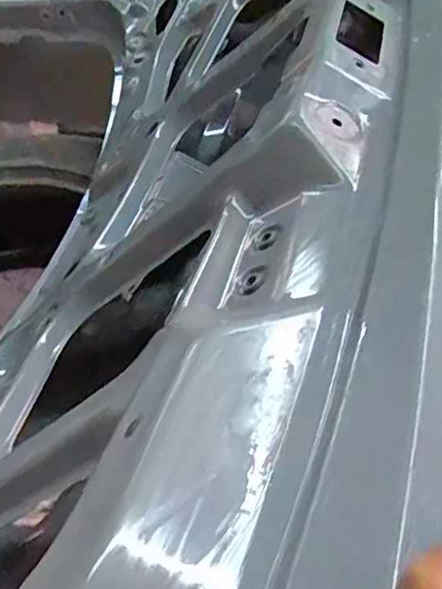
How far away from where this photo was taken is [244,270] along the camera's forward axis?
364 mm

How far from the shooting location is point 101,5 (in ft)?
3.71

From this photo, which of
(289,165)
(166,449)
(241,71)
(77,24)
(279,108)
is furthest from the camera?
(77,24)

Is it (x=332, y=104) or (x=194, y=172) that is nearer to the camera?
(x=332, y=104)

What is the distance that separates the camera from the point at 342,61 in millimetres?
442

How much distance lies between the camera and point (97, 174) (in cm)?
84.0

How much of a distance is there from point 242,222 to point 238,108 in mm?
460

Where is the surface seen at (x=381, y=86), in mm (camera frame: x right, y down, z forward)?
(121, -156, 444)

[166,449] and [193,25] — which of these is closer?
[166,449]

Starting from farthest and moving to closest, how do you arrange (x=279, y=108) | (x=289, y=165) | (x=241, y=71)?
(x=241, y=71)
(x=279, y=108)
(x=289, y=165)

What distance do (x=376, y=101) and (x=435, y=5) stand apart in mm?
147

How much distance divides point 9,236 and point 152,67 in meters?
0.40

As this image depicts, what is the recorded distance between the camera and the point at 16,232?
3.543ft

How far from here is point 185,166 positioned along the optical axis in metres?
0.69

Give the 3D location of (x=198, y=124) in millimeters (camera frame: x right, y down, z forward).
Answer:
(-33, -249, 878)

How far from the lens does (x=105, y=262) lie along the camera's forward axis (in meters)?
0.53

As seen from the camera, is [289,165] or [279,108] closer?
[289,165]

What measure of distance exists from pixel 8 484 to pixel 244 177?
24.3cm

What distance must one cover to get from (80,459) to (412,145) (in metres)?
0.33

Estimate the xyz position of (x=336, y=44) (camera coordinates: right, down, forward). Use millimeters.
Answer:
(87, -189, 446)

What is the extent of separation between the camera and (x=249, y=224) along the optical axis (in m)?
0.39

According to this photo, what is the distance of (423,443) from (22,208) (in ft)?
3.05

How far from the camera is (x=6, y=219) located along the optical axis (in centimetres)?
106.0
